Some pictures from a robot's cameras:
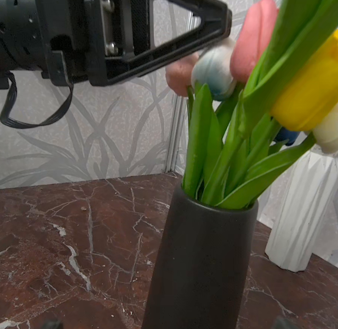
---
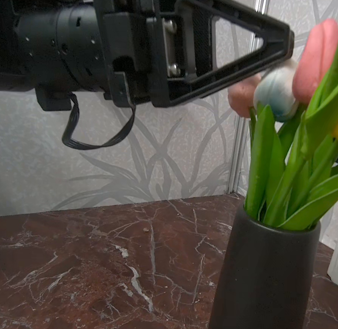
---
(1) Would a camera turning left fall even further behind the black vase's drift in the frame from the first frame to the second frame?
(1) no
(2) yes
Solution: 2
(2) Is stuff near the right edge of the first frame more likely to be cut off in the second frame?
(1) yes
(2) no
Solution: 1
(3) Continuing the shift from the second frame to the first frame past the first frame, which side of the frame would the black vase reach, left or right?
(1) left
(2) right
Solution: 1
